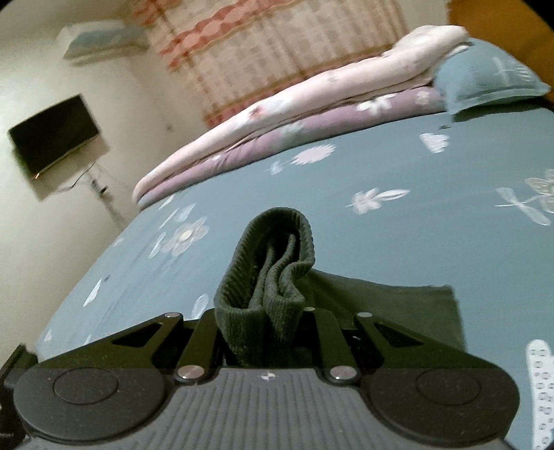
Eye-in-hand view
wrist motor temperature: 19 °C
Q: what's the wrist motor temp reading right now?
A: 19 °C
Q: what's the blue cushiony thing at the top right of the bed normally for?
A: Resting your head on
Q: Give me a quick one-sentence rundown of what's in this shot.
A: A black gripper holds up a bunched dark green cloth over a bed with a blue-grey floral sheet, with a pillow and rolled-up bedding at the far side and a dark screen-like panel on the wall.
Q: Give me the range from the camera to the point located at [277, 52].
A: Close to 1.92 metres.
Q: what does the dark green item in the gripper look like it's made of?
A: Fabric
